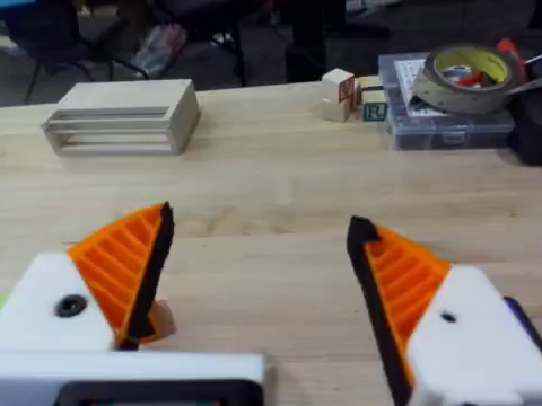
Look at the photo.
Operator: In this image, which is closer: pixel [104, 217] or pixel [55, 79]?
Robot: pixel [104, 217]
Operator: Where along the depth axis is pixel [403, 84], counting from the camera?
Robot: 55.3cm
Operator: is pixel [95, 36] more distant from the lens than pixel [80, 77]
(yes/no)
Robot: no
